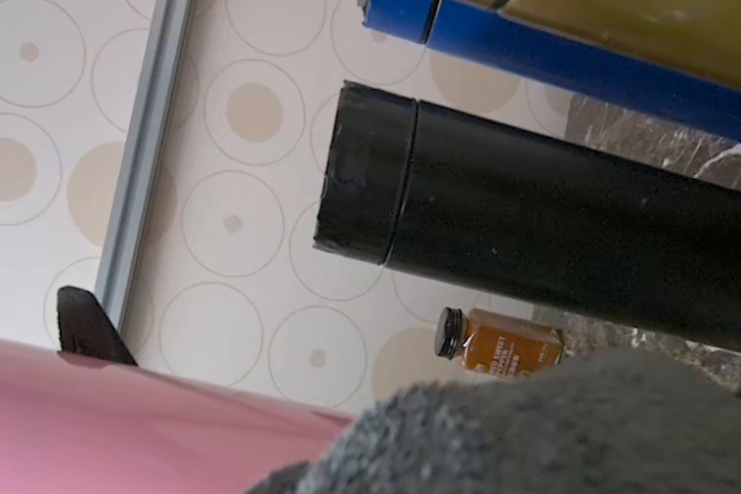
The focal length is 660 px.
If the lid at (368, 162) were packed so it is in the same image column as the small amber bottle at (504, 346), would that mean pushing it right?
yes
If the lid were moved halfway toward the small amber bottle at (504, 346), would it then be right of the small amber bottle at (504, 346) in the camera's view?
no
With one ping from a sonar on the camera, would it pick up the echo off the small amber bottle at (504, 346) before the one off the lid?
no
